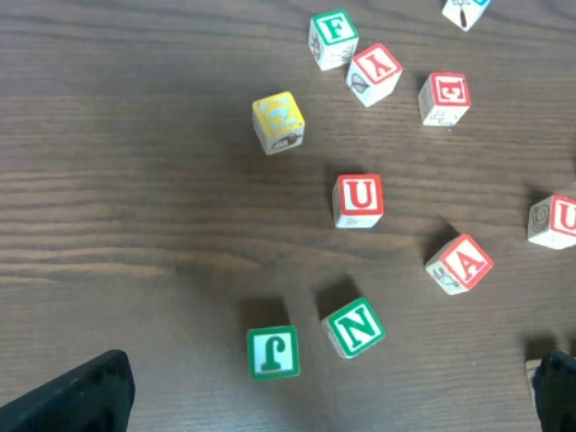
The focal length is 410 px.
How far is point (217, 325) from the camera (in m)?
0.280
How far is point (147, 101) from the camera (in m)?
0.318
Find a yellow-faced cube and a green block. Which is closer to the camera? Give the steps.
Yellow-faced cube: at (274, 109), depth ≈ 29.7 cm
Green block: at (272, 341), depth ≈ 25.3 cm
Depths: 25.3 < 29.7
Answer: green block
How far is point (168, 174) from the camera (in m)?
0.304
